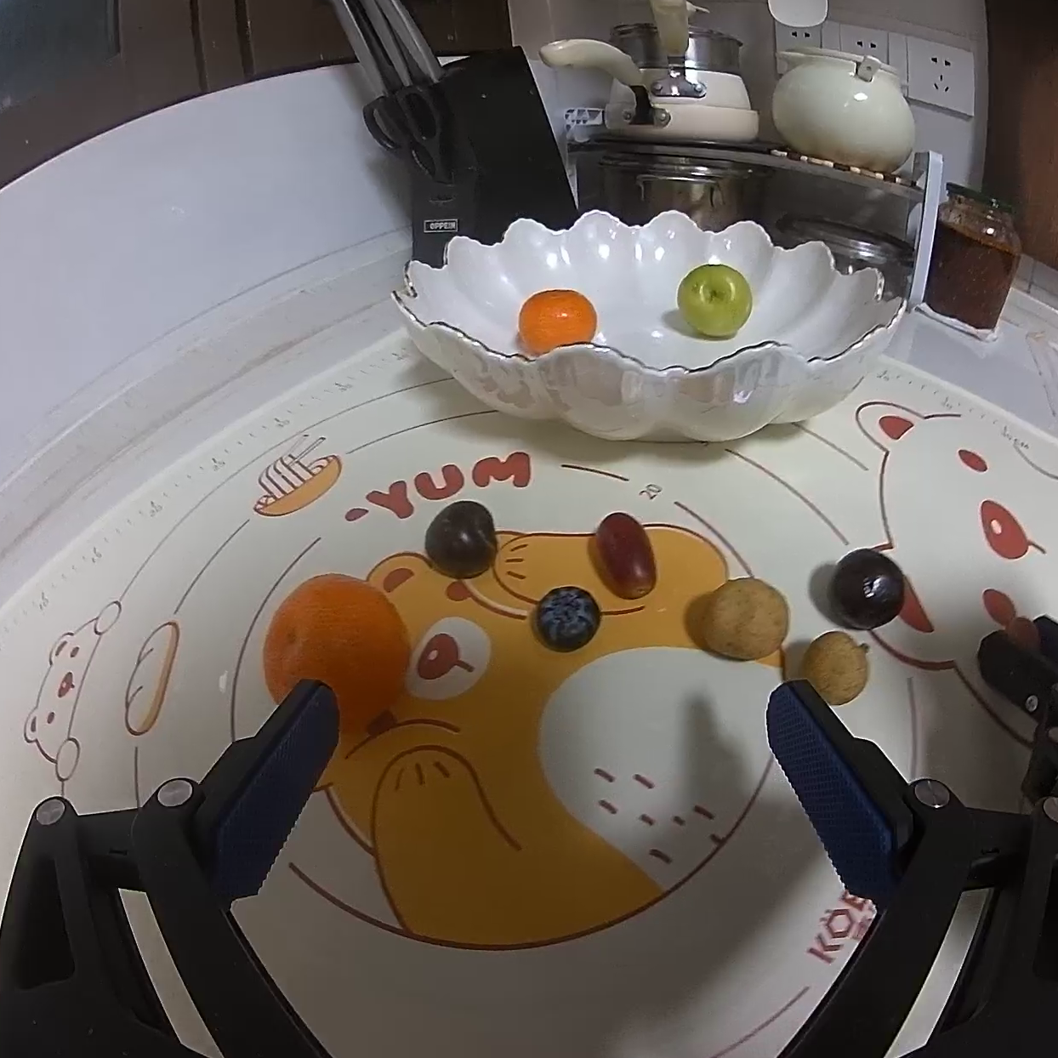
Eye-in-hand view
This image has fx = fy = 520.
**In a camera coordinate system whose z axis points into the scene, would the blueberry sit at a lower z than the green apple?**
yes

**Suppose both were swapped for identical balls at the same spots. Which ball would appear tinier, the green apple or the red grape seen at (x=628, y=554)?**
the green apple

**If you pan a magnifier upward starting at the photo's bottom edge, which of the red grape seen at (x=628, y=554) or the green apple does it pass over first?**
the red grape

